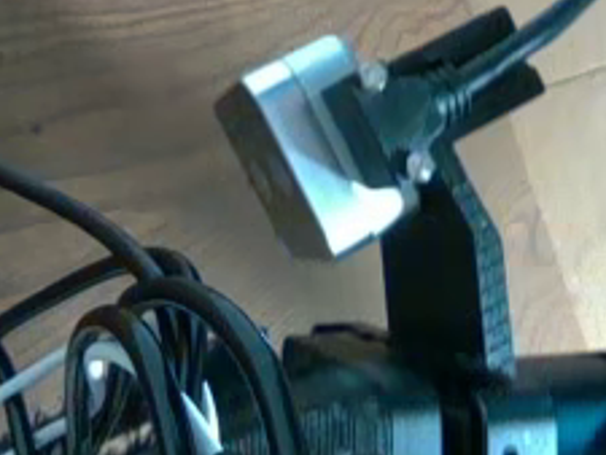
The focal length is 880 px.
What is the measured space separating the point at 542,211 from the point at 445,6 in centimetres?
26.6

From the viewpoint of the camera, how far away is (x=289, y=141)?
6.53 inches

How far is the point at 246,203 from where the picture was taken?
17.17 inches

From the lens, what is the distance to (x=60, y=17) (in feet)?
1.133

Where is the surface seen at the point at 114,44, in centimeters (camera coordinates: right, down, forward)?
(-8.1, -7.9, 37.2)

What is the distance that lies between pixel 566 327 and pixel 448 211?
832mm

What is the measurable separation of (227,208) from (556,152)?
640 millimetres

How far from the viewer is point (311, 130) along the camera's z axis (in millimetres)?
167

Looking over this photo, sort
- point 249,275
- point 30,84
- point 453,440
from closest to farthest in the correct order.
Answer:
point 453,440 → point 30,84 → point 249,275

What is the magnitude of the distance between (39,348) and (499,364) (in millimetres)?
172

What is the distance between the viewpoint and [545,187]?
38.78 inches

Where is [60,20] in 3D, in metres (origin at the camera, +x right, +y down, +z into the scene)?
(-0.097, -0.083, 0.345)

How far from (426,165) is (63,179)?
19.0 cm

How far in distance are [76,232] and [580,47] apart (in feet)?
2.441

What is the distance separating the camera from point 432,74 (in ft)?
0.585

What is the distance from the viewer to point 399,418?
14.8 cm

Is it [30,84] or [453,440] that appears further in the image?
[30,84]

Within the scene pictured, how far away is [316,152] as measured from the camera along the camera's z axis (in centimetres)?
16.7

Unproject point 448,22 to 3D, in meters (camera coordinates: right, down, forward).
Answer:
(0.146, -0.207, 0.875)

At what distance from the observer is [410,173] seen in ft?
0.557

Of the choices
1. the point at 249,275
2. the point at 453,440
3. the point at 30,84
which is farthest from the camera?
the point at 249,275

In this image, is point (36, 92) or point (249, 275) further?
point (249, 275)

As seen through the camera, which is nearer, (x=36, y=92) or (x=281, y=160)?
(x=281, y=160)
